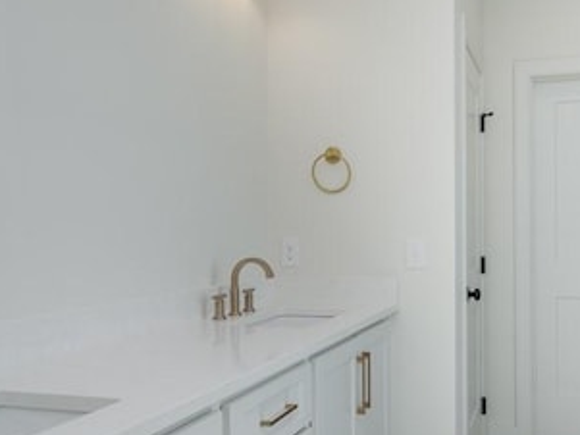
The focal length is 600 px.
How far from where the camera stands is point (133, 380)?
1258 millimetres

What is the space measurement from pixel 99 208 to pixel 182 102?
0.51 meters

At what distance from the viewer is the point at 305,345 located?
154cm

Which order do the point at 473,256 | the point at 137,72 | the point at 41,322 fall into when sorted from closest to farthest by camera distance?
the point at 41,322 → the point at 137,72 → the point at 473,256

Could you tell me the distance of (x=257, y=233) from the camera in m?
2.48

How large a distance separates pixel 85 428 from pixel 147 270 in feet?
3.09

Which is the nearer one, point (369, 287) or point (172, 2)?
point (172, 2)

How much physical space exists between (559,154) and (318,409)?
2.15 metres

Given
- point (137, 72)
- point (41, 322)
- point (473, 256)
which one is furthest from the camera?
point (473, 256)

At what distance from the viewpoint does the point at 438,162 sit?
88.4 inches

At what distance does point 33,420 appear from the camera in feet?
4.02

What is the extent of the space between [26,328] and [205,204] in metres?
0.80

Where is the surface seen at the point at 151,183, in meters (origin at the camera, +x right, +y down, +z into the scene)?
(-0.40, -0.10, 1.90)

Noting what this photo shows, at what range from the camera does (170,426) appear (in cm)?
107

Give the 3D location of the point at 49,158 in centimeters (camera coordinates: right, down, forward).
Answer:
(-57, -14, 157)

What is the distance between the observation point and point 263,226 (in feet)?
8.29

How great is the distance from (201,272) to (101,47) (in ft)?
2.58

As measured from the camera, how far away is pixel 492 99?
3098 mm

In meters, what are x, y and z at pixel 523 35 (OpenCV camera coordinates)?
(1.24, -0.97, 3.05)

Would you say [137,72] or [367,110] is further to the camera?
[367,110]

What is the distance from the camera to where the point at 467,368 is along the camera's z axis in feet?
8.06

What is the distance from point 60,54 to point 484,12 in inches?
91.4

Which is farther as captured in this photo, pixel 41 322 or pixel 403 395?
pixel 403 395
